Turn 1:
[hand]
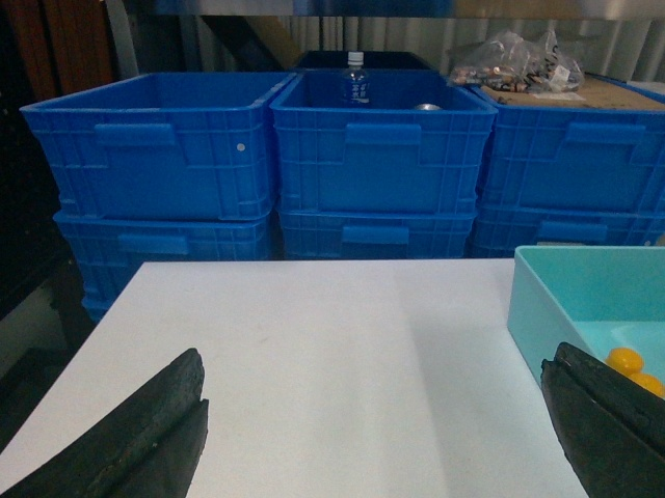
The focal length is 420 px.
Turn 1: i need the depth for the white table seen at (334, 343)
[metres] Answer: About 0.473 m.
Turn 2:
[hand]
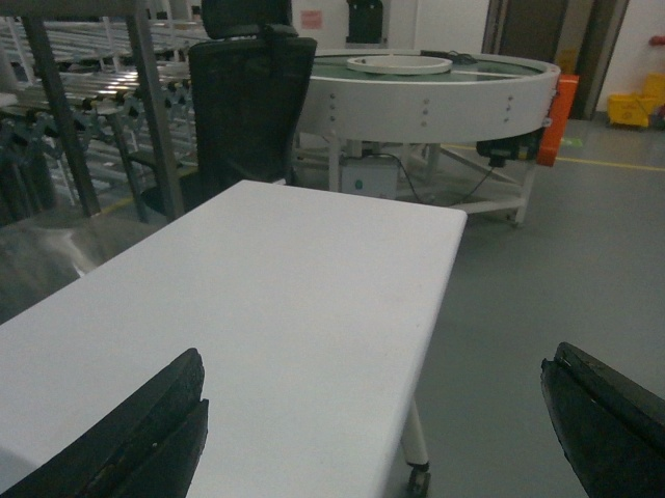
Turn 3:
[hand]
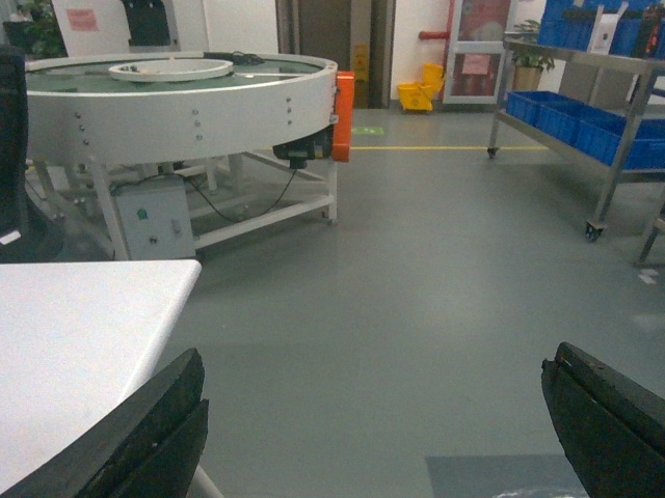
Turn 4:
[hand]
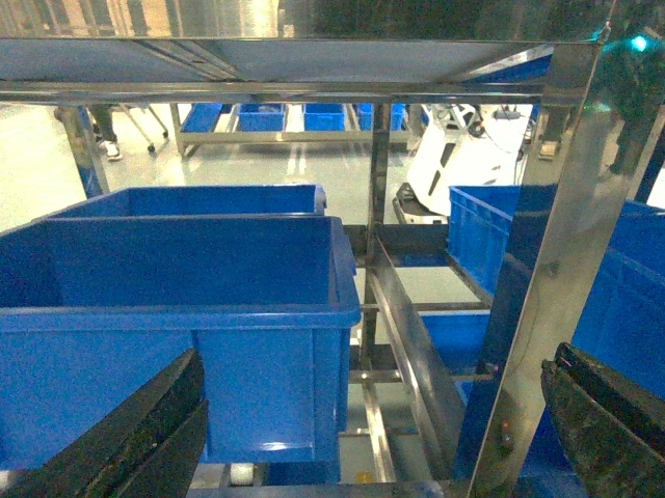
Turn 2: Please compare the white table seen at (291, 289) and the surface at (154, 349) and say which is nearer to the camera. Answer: the surface at (154, 349)
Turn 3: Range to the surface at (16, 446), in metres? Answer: Estimated at 0.361 m.
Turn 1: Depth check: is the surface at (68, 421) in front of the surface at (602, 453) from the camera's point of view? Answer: nope
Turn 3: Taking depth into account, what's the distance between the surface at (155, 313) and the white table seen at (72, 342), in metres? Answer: My estimate is 0.091 m.
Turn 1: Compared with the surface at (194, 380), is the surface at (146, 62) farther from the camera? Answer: yep
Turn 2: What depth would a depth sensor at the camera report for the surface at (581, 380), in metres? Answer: I'd say 0.089 m.
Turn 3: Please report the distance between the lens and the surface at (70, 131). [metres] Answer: Around 1.446 m.
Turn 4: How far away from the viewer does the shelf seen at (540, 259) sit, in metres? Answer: 0.226 m or so.
